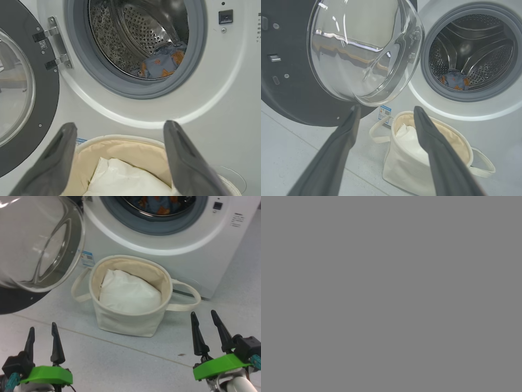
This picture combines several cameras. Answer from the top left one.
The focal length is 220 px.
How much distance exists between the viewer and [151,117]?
1.925ft

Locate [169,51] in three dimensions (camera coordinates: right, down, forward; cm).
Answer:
(11.2, -13.8, 67.2)

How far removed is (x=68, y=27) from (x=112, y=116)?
268 millimetres

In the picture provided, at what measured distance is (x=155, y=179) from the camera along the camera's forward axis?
1.998 feet

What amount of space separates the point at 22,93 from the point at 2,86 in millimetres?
49

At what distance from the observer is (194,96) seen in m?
0.495

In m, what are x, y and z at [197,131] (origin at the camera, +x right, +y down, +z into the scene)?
(0.150, 0.076, 0.514)

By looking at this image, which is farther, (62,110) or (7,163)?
(62,110)

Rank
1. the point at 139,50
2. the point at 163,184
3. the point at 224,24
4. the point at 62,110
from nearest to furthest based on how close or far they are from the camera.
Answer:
the point at 224,24 < the point at 163,184 < the point at 62,110 < the point at 139,50

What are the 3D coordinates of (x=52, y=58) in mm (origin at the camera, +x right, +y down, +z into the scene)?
(-206, -103, 572)

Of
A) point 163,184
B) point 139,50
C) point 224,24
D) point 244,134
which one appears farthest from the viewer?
point 139,50

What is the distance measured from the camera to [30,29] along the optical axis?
518 mm

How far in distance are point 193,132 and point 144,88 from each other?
15.6 centimetres

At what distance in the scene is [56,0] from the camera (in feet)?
1.730

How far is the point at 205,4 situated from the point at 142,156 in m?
0.403

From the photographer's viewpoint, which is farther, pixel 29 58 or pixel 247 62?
pixel 29 58

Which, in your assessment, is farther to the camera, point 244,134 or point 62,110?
point 62,110

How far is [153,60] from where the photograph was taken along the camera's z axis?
2.223ft

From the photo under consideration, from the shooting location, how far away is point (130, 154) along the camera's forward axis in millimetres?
632

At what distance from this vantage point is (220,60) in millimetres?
427

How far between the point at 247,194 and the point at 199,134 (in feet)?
0.646

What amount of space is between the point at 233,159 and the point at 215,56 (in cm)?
24.3

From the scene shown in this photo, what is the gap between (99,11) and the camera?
775 mm
